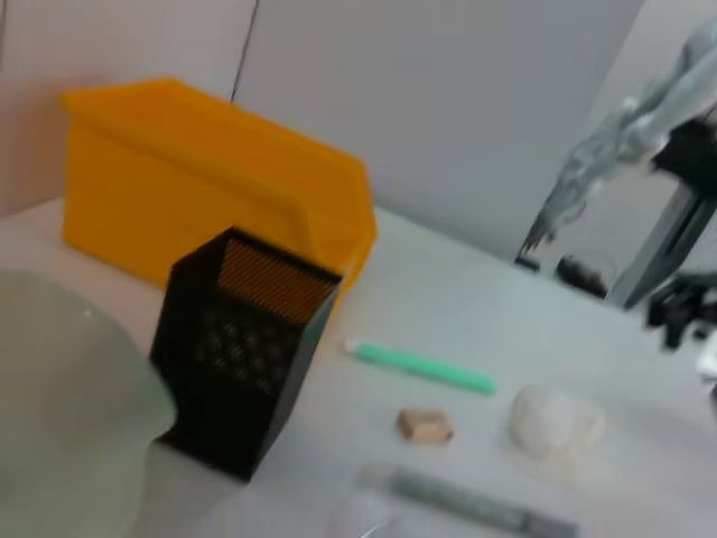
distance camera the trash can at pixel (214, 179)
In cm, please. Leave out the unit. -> 45.5
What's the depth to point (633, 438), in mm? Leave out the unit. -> 536
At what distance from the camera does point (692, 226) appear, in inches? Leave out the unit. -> 78.6
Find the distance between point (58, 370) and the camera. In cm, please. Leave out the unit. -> 36.2
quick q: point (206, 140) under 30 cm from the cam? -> No
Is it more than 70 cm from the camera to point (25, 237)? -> No
